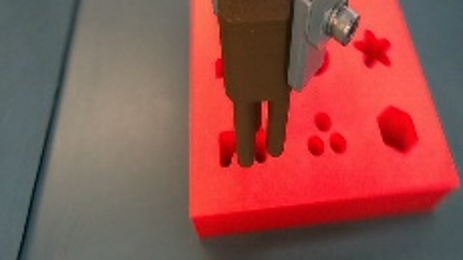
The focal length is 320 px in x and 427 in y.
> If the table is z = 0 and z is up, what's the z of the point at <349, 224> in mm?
0 mm.
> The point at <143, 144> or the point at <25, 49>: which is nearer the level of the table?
The point at <143, 144>.
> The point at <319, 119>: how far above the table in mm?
42 mm.
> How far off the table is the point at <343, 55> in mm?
49 mm.
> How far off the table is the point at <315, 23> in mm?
212 mm.
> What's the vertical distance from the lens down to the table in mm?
301 mm.
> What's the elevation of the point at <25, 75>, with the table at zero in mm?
28 mm.
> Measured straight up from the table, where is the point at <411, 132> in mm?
43 mm.
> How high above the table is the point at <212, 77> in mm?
49 mm.
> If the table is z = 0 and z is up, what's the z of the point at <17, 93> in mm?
30 mm.
